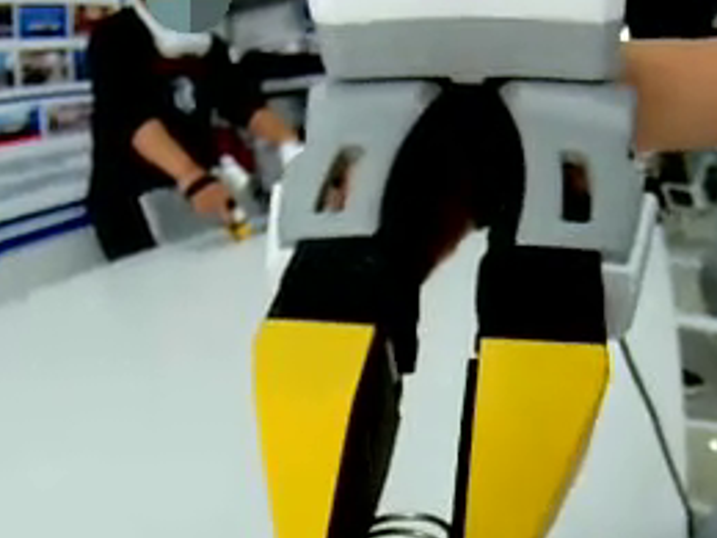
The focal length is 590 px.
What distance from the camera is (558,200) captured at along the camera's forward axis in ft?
0.36

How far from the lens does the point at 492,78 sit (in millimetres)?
142

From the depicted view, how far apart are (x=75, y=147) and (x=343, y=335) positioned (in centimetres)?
269.6

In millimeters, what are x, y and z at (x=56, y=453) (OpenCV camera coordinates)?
(-285, 159, 474)

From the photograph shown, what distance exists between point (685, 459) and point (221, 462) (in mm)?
389

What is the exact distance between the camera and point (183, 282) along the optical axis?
1049 mm

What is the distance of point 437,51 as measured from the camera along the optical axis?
137 mm

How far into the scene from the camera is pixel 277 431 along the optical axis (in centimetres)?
8.5

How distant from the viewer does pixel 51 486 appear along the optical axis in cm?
42.0

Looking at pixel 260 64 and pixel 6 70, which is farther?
pixel 260 64

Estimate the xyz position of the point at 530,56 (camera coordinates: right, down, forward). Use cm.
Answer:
(4.0, -5.3, 13.2)

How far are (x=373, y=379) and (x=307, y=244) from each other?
3.2cm

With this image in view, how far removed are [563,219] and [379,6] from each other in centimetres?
6.7

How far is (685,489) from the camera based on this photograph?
366 mm

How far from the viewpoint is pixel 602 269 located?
9.9cm

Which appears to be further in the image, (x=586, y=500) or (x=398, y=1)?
(x=586, y=500)

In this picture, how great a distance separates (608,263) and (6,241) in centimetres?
252.6

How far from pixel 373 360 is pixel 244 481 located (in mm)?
375

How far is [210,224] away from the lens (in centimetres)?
163.2

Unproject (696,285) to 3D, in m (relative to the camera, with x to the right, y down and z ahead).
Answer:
(0.837, 0.008, 1.290)

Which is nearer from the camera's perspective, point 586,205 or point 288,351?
point 288,351

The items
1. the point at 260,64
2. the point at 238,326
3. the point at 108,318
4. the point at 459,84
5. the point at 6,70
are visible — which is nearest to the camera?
the point at 459,84

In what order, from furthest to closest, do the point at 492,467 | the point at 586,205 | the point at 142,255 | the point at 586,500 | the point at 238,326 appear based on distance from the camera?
the point at 142,255 > the point at 238,326 > the point at 586,500 > the point at 586,205 > the point at 492,467
